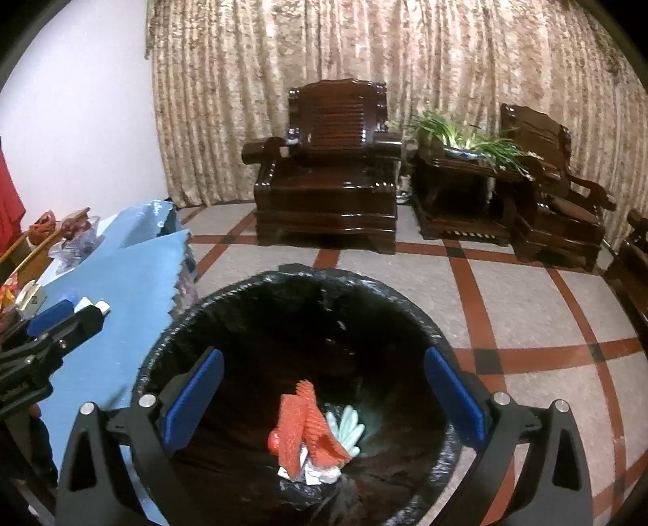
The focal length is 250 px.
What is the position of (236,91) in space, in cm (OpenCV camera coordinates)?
(-75.5, -158.2, 160.4)

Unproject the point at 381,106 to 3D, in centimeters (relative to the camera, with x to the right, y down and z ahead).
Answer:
(37.9, -112.1, 134.0)

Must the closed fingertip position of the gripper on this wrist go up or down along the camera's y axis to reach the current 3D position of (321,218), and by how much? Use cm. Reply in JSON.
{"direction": "up", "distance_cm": 33.6}

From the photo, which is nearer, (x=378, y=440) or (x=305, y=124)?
(x=378, y=440)

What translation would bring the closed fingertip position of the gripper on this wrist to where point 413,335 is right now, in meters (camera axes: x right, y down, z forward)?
(0.097, 0.029, 0.128)

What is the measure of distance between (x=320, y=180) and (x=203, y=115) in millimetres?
1508

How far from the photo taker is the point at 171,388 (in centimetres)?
7.3

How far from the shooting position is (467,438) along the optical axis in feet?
0.198

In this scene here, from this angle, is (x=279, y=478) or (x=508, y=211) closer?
(x=279, y=478)

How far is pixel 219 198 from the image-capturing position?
2233 mm

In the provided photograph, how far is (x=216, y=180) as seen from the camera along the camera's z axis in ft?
6.953

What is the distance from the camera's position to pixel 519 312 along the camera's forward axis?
874mm

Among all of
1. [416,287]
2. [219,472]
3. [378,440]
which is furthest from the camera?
[416,287]

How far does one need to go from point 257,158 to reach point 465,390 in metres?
1.360

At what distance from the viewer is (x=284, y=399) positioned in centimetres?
35.4

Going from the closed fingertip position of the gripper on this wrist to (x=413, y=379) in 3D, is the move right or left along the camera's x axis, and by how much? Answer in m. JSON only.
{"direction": "right", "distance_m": 0.101}

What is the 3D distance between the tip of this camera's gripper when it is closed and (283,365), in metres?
0.275

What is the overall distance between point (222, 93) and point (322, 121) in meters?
1.031

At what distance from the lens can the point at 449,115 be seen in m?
1.365

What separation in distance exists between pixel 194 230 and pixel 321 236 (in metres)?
1.087

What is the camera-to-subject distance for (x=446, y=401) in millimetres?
82

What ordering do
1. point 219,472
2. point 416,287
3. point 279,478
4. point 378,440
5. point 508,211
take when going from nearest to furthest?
point 219,472
point 378,440
point 279,478
point 416,287
point 508,211

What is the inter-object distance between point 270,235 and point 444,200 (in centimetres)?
111.8

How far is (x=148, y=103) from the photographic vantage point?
158.4 cm

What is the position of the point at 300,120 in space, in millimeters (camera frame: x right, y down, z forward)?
(-171, -1100, 1514)

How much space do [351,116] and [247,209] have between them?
1146 millimetres

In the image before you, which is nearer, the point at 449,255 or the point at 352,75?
the point at 449,255
